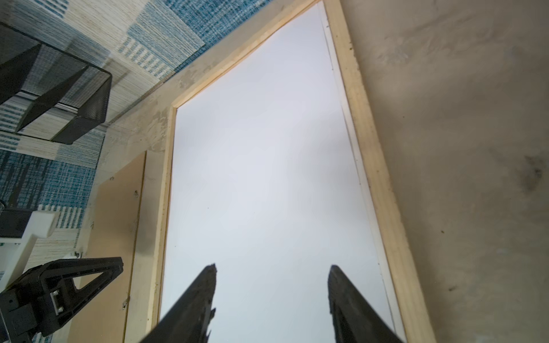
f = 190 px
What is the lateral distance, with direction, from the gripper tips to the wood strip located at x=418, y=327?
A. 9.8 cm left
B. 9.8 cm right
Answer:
B
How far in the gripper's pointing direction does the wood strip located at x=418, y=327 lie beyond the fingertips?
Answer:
0.6 cm
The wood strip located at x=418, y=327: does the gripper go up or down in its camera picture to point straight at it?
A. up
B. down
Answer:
B
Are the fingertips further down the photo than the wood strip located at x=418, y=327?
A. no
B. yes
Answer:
A
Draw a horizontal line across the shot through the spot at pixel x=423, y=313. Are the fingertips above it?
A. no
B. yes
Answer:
B
